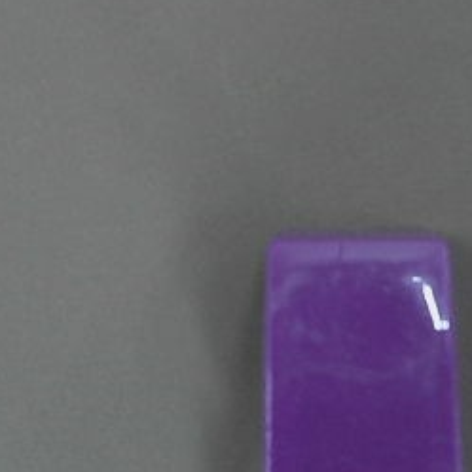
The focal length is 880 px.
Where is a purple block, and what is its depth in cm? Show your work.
Location: (363, 450)
Edges: (266, 430), (457, 430)
Apparent size = 457 − 266 = 191 px
Physical size ≈ 3.1 cm
Distance = focal length × physical size / apparent size = 880 × 3.1 / 191 = 14.3 cm
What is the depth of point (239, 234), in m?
0.171
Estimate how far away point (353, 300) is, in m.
0.145
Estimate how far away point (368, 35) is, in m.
0.171
